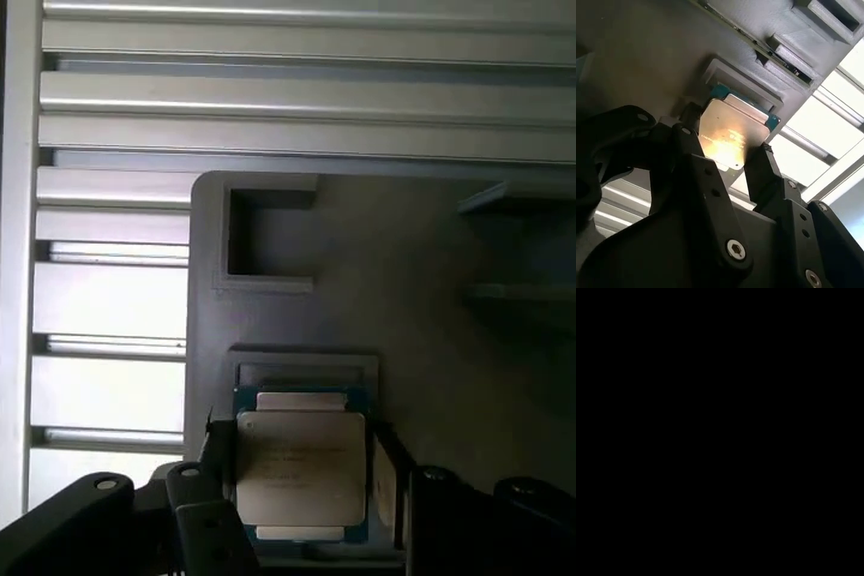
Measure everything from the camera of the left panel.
<question>Depth of the grey fixture plate seen at column 408, row 289 minus depth of the cpu seen at column 302, row 468 in cm? Reply in plain English.</question>
<answer>Estimated 3.8 cm.</answer>
<question>Estimate how far from the lens point column 277, row 66 is. Answer in cm. Reply in plain English.</question>
<answer>Somewhere near 19.8 cm.</answer>
<question>please estimate depth for point column 120, row 224
Answer in cm. Reply in plain English.</question>
<answer>It's roughly 19.5 cm from the lens.</answer>
<question>How far away from the viewer does point column 334, row 526 sit in cm? Reply in plain English.</question>
<answer>15.5 cm from the camera.</answer>
<question>is point column 81, row 154 closer than 27 cm to the camera
Yes or no?</question>
<answer>yes</answer>
<question>I'd like to know the distance between the grey fixture plate seen at column 408, row 289 and point column 334, row 526. Answer in cm. Reply in plain English.</question>
<answer>I'd say 9.2 cm.</answer>
<question>Say the depth of point column 574, row 431. Answer in cm. Reply in plain English.</question>
<answer>19.6 cm.</answer>
